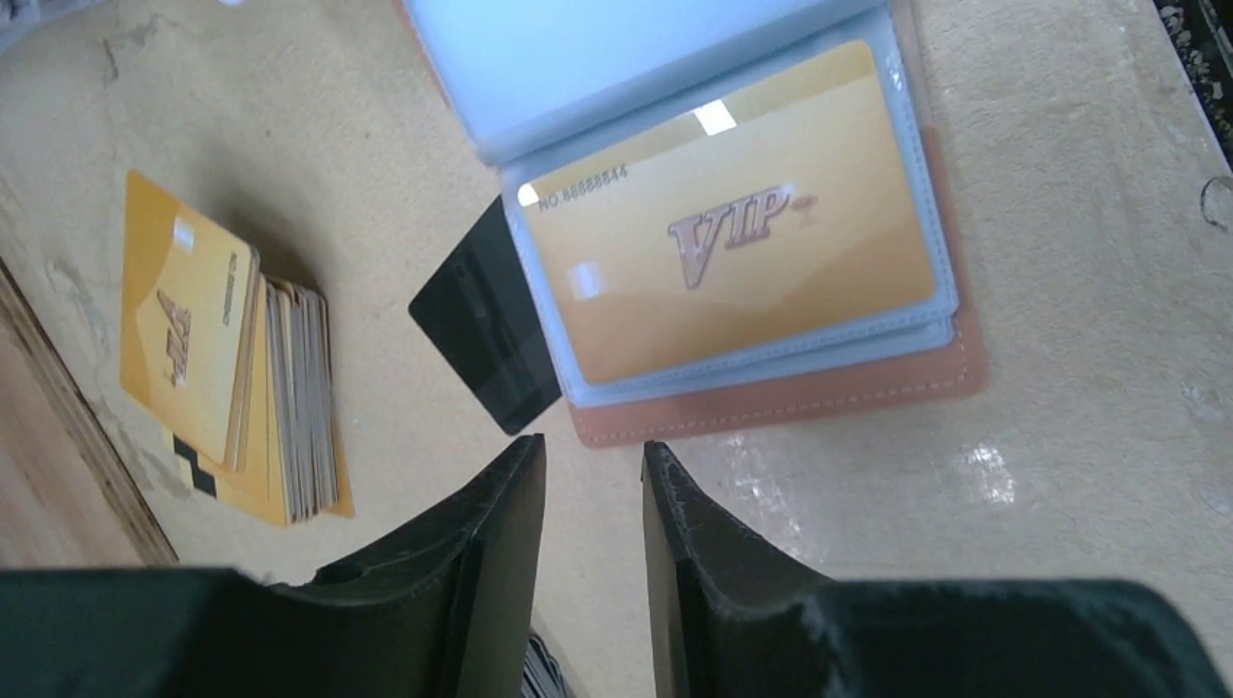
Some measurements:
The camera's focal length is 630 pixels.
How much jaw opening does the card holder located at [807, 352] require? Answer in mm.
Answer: 68
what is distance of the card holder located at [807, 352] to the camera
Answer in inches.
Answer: 5.8
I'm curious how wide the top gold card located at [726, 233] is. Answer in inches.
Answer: 2.1
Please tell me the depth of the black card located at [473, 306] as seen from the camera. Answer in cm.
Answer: 18.9
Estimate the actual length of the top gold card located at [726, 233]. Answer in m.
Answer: 0.085
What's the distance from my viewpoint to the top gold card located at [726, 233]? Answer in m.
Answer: 0.140
